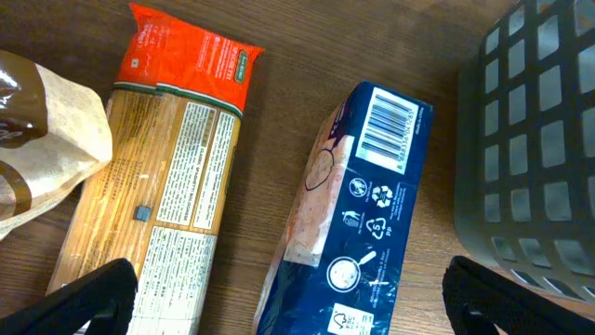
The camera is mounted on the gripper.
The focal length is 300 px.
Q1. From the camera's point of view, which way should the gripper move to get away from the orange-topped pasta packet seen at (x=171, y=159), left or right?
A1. Right

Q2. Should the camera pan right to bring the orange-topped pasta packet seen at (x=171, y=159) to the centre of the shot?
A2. No

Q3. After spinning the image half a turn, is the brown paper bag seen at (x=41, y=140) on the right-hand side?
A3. Yes

